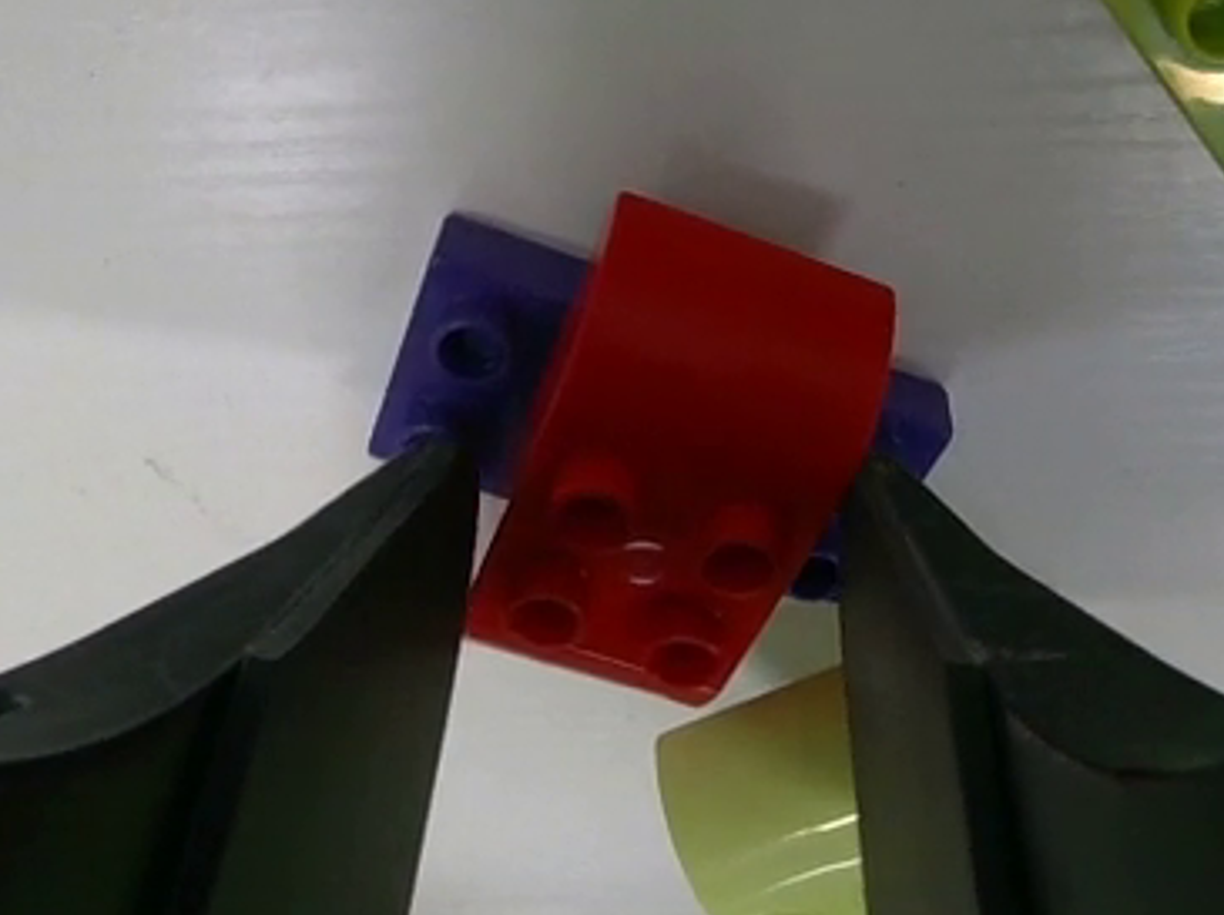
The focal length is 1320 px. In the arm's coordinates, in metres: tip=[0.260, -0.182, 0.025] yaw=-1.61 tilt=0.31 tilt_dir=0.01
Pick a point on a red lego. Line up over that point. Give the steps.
Red lego: at (712, 393)
Where the gripper would land: (640, 471)
Error right in the picture: about 0.008 m
Error up in the picture: about 0.017 m
Picture right, in the arm's axes = (cos(yaw), sin(yaw)) = (cos(-1.61), sin(-1.61)) = (-0.039, -0.999)
Picture up, in the arm's axes = (-sin(yaw), cos(yaw)) = (0.999, -0.039)
Move = error right * picture right + error up * picture up = 0.008 * (-0.039, -0.999) + 0.017 * (0.999, -0.039) = (0.017, -0.009) m
Goal = tip + move = (0.260, -0.182) + (0.017, -0.009) = (0.277, -0.191) m
Length of the move = sqrt(0.017^2 + (-0.009)^2) = 0.019 m
Lined up already (within 0.02 m)? 0.019 < 0.02, so yes
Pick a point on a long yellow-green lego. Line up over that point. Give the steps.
Long yellow-green lego: at (756, 789)
Where the gripper would land: (640, 471)
Error right in the picture: about 0.015 m
Error up in the picture: about -0.038 m
Picture right, in the arm's axes = (cos(yaw), sin(yaw)) = (cos(-1.61), sin(-1.61)) = (-0.039, -0.999)
Picture up, in the arm's axes = (-sin(yaw), cos(yaw)) = (0.999, -0.039)
Move = error right * picture right + error up * picture up = 0.015 * (-0.039, -0.999) + (-0.038) * (0.999, -0.039) = (-0.039, -0.014) m
Goal = tip + move = (0.260, -0.182) + (-0.039, -0.014) = (0.221, -0.196) m
Length of the move = sqrt((-0.039)^2 + (-0.014)^2) = 0.041 m
Lined up already (within 0.02 m)? 0.041 >= 0.02, so no
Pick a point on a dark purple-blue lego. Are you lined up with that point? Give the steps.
Dark purple-blue lego: at (497, 293)
Where the gripper would land: (640, 471)
Error right in the picture: about -0.016 m
Error up in the picture: about 0.018 m
Picture right, in the arm's axes = (cos(yaw), sin(yaw)) = (cos(-1.61), sin(-1.61)) = (-0.039, -0.999)
Picture up, in the arm's axes = (-sin(yaw), cos(yaw)) = (0.999, -0.039)
Move = error right * picture right + error up * picture up = -0.016 * (-0.039, -0.999) + 0.018 * (0.999, -0.039) = (0.019, 0.015) m
Goal = tip + move = (0.260, -0.182) + (0.019, 0.015) = (0.279, -0.167) m
Length of the move = sqrt(0.019^2 + 0.015^2) = 0.024 m
Lined up (within 0.02 m)? 0.024 >= 0.02, so no
